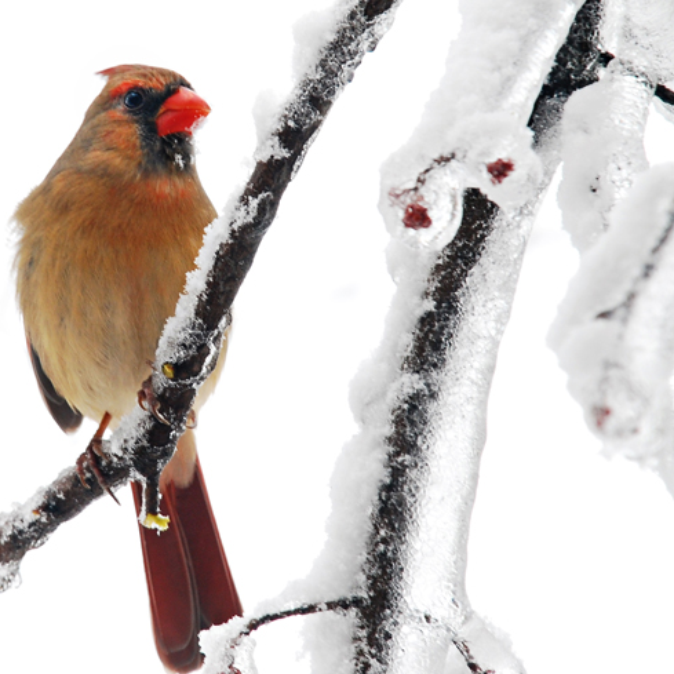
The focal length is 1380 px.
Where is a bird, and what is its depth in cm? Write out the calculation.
Location: (121, 317)
Opposite edges: (101, 73), (179, 673)
Apparent span = sqrt((179 - 101)**2 + (673 - 73)**2) = 605 px
Real span ~ 19.5 cm
Distance from the camera = focal length * real span / apparent span = 1380 * 19.5 / 605 = 44.5 cm
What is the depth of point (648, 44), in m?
0.287
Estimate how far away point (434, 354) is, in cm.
29.2
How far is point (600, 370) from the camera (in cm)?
21.9
